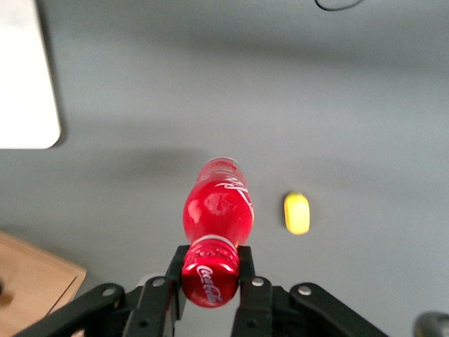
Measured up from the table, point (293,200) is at 29 mm.
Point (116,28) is 0 mm above the table.
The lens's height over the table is 495 mm.
